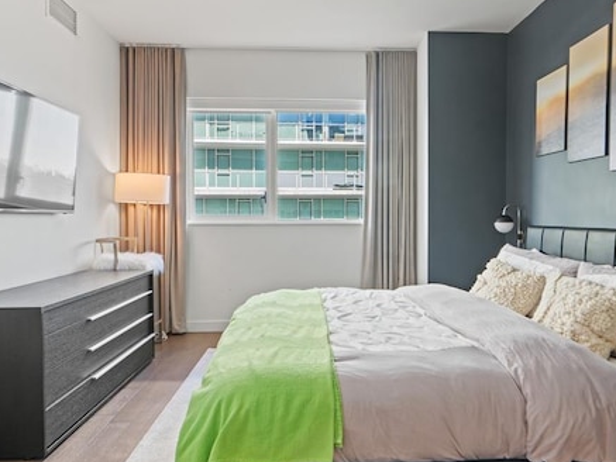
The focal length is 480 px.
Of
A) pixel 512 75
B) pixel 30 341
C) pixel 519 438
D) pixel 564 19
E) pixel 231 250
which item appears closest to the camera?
pixel 519 438

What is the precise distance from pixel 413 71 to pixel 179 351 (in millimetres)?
3445

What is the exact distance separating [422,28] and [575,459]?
11.7ft

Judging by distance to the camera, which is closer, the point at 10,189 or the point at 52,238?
the point at 10,189

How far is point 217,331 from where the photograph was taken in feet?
16.3

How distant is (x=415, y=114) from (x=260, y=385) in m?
3.68

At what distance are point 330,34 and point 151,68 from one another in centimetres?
180

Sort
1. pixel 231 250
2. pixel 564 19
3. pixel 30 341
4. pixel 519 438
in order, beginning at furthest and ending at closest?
pixel 231 250
pixel 564 19
pixel 30 341
pixel 519 438

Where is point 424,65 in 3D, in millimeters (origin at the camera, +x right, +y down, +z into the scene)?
(1087, -1536, 4306)

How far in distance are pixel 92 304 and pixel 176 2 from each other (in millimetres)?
2318

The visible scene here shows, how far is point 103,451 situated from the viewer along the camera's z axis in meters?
2.58

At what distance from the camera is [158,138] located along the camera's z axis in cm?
481

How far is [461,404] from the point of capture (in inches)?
64.5

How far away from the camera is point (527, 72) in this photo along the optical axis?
12.5 feet

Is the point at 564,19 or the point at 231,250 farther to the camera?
the point at 231,250

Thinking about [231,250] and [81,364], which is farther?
[231,250]

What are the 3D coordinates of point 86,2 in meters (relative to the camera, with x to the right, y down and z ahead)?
(-1.70, -1.78, 3.77)

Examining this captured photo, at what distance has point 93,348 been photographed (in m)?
3.03

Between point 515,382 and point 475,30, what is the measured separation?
11.4 feet

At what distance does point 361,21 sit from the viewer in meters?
3.97

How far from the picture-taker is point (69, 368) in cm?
276

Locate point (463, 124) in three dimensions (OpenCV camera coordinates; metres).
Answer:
(1.41, -0.97, 4.23)

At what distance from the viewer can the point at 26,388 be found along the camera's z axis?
2.50m
